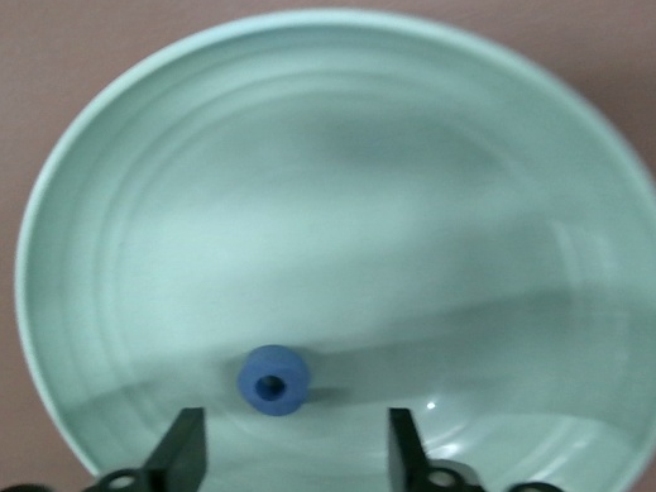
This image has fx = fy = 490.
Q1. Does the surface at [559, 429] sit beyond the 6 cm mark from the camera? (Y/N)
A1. Y

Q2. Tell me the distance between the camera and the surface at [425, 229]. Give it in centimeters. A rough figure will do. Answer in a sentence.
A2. In this image, the depth of the surface at [425, 229] is roughly 15 cm.

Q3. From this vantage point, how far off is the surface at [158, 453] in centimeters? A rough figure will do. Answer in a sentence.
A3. The photo places the surface at [158, 453] at a depth of 13 cm.

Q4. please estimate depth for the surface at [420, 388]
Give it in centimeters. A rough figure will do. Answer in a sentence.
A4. Relative to the camera, the surface at [420, 388] sits at a depth of 17 cm.

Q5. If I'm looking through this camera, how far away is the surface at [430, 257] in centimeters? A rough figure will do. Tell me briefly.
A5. The depth of the surface at [430, 257] is 15 cm.

